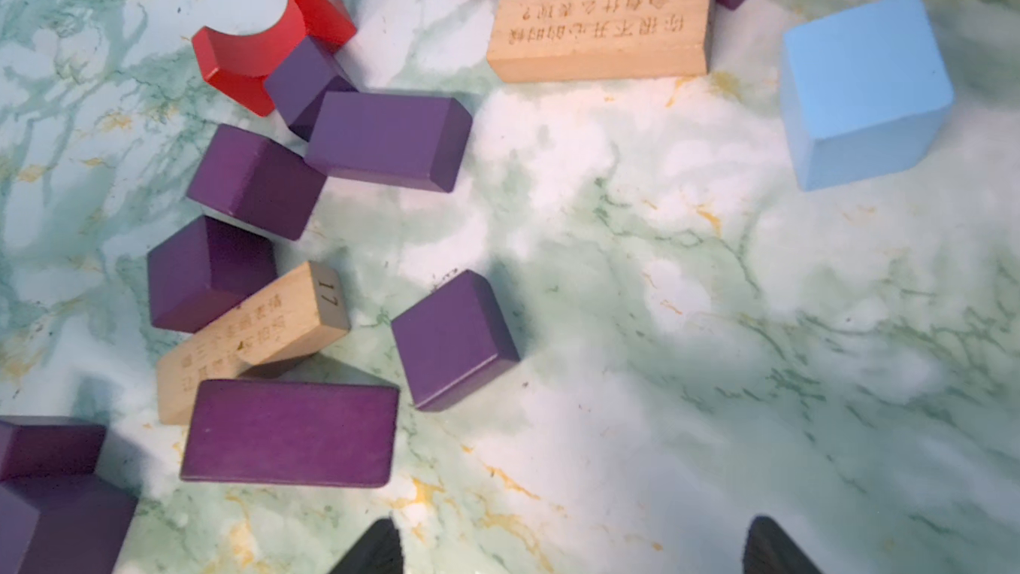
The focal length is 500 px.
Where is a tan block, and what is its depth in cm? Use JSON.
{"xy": [287, 320], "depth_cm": 17.3}
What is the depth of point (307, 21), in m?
0.208
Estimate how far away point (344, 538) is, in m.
0.161
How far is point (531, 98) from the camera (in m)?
0.183
